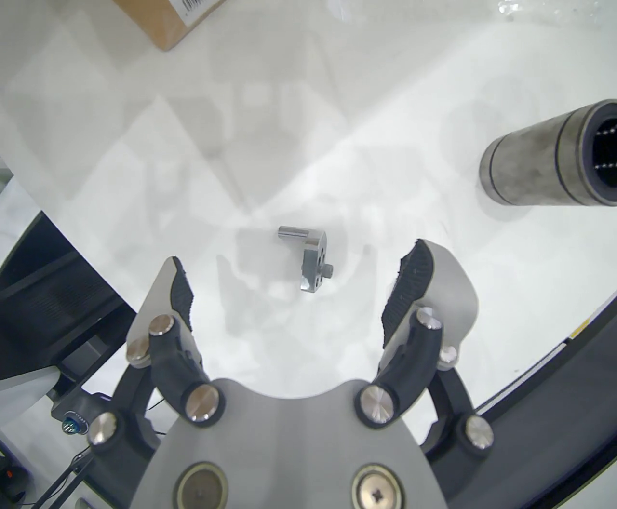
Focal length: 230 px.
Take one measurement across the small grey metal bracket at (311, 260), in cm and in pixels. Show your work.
True size ≈ 4.4 cm
Endpoints: (298, 227), (321, 282)
Size in pixels = √((321 - 298)² + (282 - 227)²) = 60 px
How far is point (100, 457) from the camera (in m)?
0.054
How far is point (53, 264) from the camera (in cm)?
44.1
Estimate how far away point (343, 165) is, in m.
0.164
